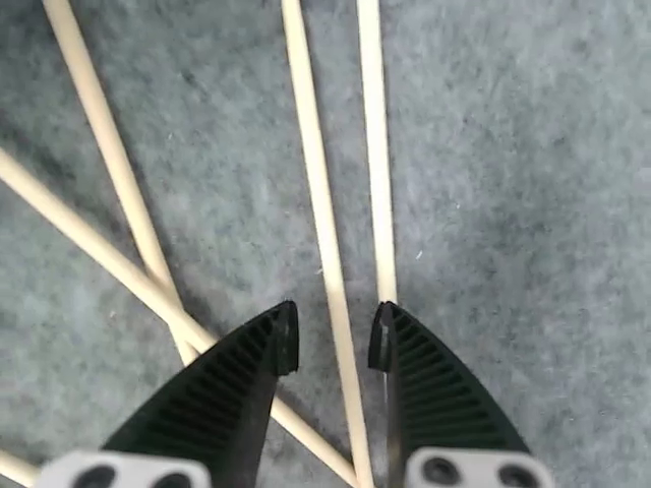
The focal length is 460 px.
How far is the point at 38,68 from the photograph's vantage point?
4.64 inches

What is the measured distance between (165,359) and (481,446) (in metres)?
0.10

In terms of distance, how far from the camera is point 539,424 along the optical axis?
0.17 metres

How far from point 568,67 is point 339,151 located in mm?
75

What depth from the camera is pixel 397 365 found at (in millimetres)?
103

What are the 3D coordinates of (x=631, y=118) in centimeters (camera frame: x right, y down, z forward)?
(9.6, -4.1, 14.8)

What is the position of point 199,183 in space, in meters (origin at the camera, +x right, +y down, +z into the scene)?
(-0.039, -0.018, 0.131)

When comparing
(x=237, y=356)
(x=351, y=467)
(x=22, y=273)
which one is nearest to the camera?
(x=237, y=356)

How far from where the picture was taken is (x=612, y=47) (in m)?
0.14

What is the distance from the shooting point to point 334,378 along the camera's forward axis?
154mm

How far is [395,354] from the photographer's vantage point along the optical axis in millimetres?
107

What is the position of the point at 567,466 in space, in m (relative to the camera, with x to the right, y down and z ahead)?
(0.090, 0.086, 0.179)

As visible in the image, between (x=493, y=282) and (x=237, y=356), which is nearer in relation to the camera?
(x=237, y=356)

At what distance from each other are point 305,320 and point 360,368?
0.03 metres

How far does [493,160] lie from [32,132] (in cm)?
13.2

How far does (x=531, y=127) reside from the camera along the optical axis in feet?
0.47

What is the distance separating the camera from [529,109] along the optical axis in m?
0.14

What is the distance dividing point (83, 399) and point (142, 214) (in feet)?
0.20

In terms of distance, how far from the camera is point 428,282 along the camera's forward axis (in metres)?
0.15

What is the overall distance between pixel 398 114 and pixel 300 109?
29 mm

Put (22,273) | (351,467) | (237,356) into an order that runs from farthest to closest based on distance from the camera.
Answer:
(351,467) → (22,273) → (237,356)

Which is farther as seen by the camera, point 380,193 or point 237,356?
point 380,193
